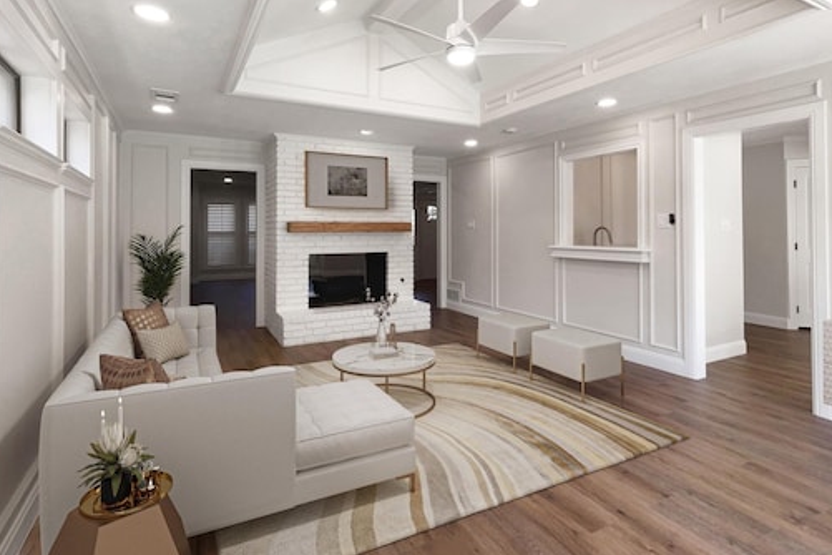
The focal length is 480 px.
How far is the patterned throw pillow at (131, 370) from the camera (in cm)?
201.2
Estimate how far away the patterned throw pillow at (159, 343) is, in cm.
327.3
